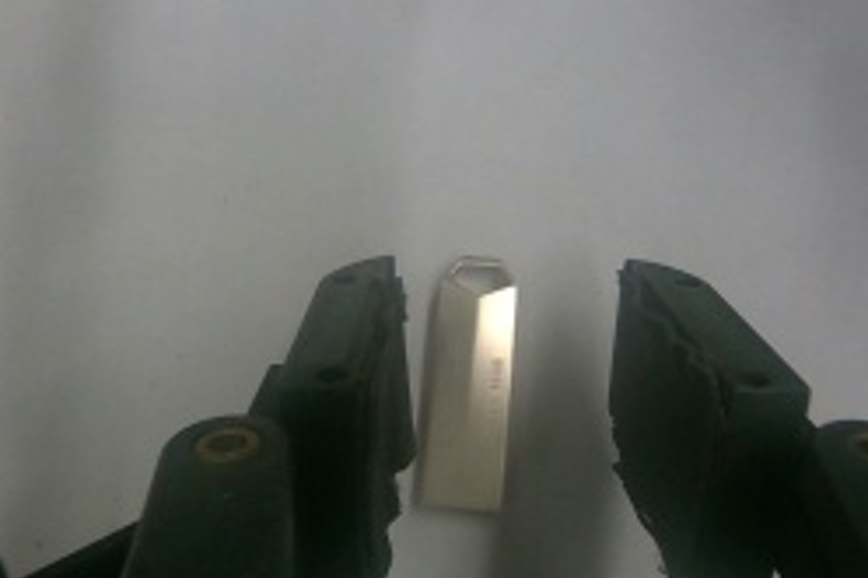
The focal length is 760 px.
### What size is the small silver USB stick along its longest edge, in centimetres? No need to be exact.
4 cm

